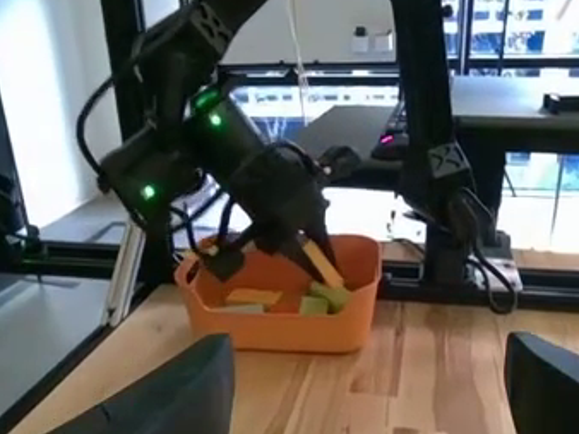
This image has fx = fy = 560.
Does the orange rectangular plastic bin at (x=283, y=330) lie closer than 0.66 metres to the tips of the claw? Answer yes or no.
Yes.

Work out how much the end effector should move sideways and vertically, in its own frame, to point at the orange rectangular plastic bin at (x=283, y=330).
Left: 0.049 metres; down: 0.198 metres.

